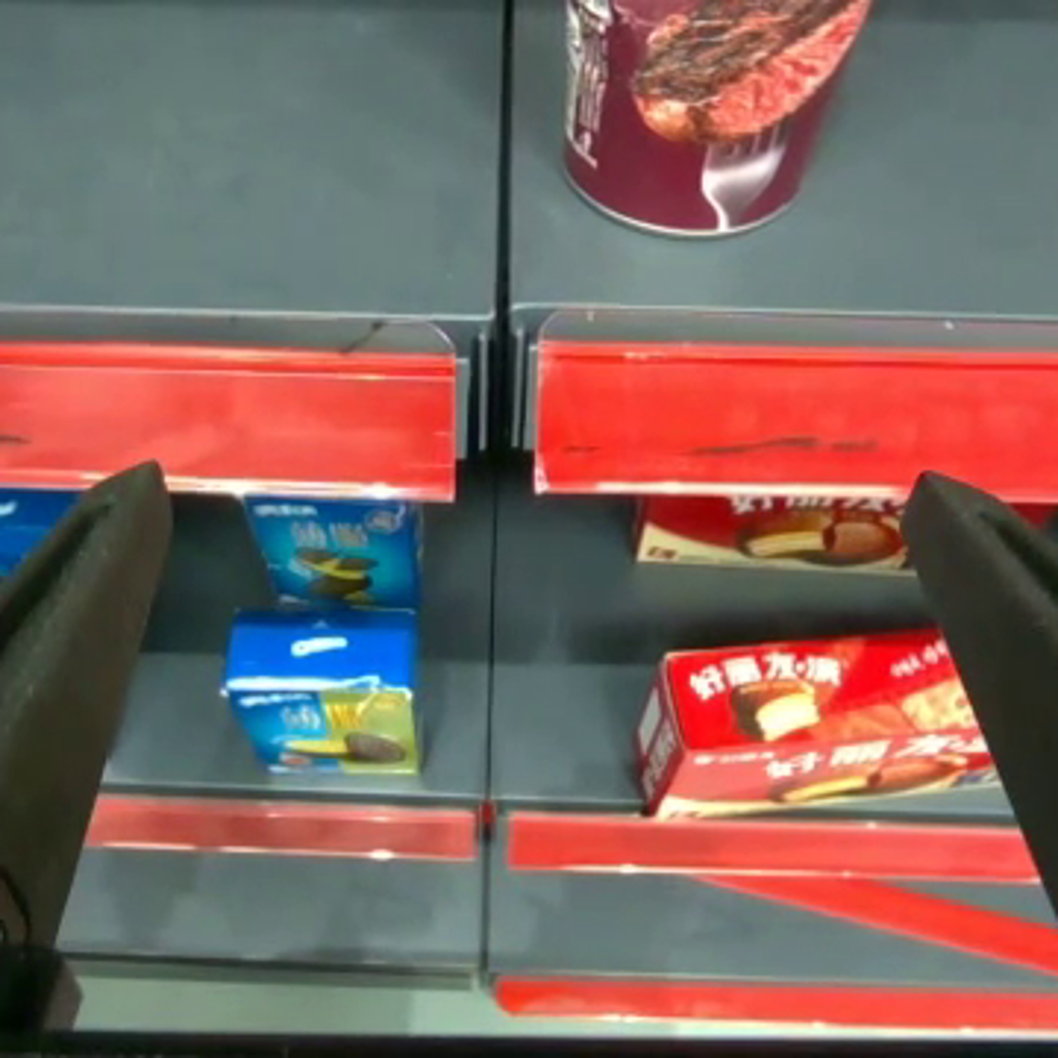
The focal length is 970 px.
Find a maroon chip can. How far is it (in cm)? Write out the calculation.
Position in the image: (703, 74)
Opposite edges: (568, 117), (818, 117)
Apparent size = 818 - 568 = 250 px
Physical size ~ 6.1 cm
Depth = focal length * physical size / apparent size = 970 * 6.1 / 250 = 23.7 cm
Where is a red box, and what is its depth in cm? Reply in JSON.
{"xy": [789, 724], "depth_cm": 49.5}
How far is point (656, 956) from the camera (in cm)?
84.1
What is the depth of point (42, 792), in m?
0.087
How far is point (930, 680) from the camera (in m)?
0.503
